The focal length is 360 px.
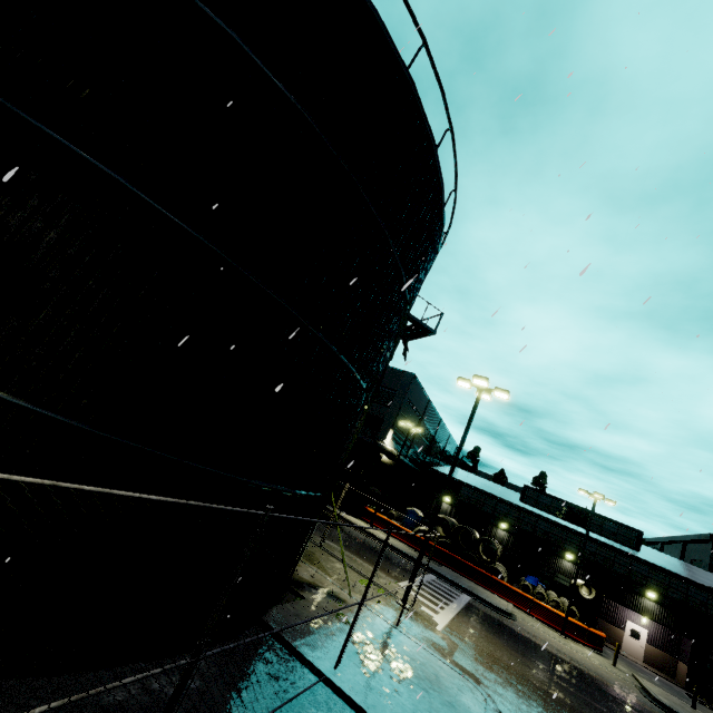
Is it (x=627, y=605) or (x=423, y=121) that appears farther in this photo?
(x=627, y=605)

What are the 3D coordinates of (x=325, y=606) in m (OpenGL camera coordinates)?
(-0.87, -7.09, -10.10)

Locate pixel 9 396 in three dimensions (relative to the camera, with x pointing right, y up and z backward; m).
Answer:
(-4.19, -0.48, -4.30)

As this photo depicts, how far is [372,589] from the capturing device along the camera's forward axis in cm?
1458

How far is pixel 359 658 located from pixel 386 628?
2.89 m

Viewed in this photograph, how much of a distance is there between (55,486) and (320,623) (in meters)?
9.25

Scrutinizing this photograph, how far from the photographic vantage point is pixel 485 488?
132ft

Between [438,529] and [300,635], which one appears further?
[438,529]

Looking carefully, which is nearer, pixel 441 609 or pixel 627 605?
pixel 441 609

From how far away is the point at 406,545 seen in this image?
3152 cm

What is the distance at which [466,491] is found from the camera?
129ft

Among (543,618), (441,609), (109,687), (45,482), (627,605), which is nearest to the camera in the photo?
(45,482)

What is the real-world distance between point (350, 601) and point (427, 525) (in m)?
30.4

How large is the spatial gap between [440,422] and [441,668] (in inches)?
1620

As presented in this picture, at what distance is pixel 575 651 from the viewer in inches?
885

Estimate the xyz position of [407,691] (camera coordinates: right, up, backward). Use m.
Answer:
(1.14, -7.56, -8.05)

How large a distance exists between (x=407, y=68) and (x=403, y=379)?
30.8 metres

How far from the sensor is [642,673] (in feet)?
83.3

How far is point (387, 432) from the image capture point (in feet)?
116

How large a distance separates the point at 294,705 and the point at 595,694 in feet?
56.6

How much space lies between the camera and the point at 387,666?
8.69 m

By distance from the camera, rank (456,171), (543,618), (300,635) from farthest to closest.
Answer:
(543,618) > (456,171) > (300,635)

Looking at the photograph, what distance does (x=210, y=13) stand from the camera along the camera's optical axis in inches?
218
